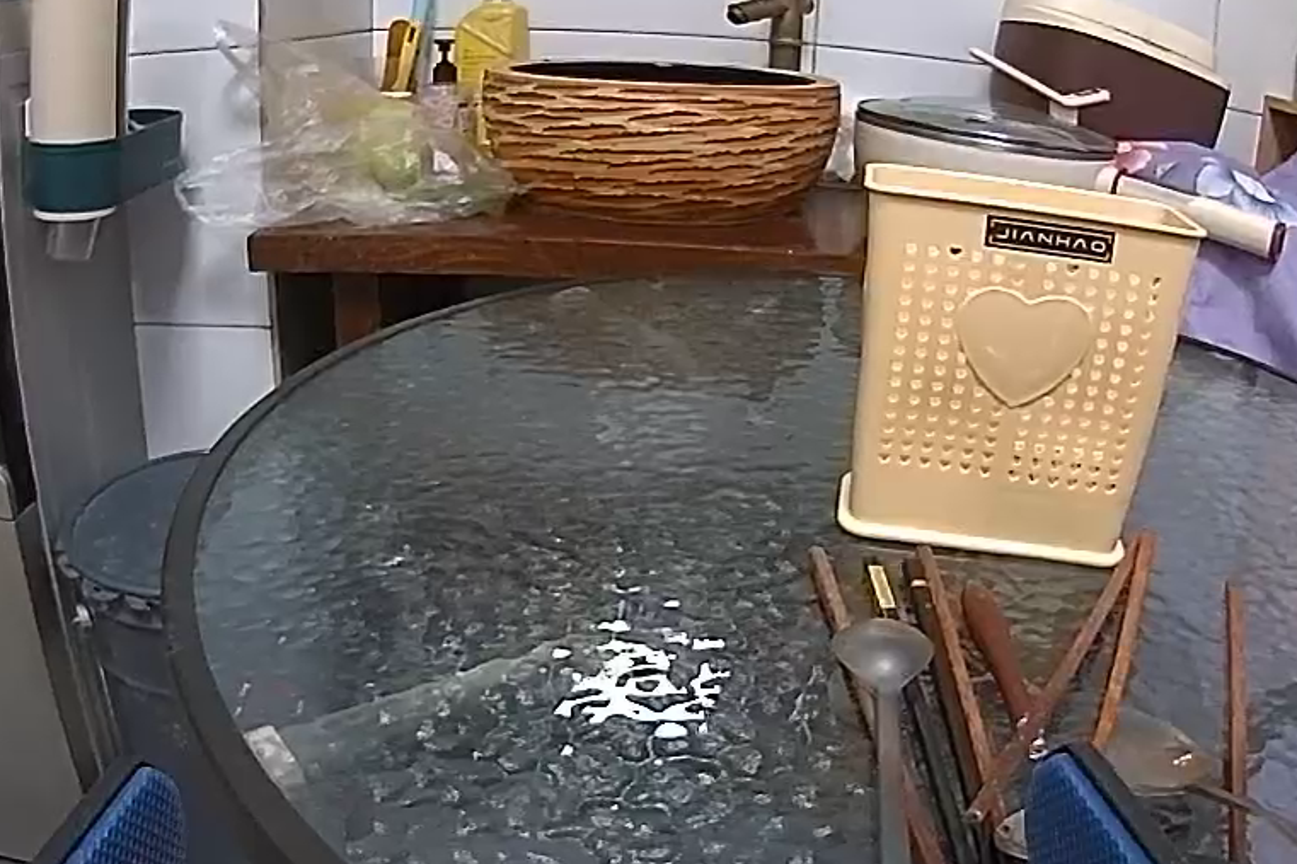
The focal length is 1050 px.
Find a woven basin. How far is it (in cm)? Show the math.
Position in the image: (660, 138)
Edge pixels: (652, 222), (659, 63)
Apparent size = sqrt((659 - 652)^2 + (222 - 63)^2) = 159 px
Physical size ≈ 15.4 cm
Distance = focal length * physical size / apparent size = 1050 * 15.4 / 159 = 101.7 cm
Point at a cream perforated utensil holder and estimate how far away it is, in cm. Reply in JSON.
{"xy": [1023, 377], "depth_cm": 40.3}
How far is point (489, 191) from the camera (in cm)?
102.1
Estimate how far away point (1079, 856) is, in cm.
9.6
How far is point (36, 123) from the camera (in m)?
0.770
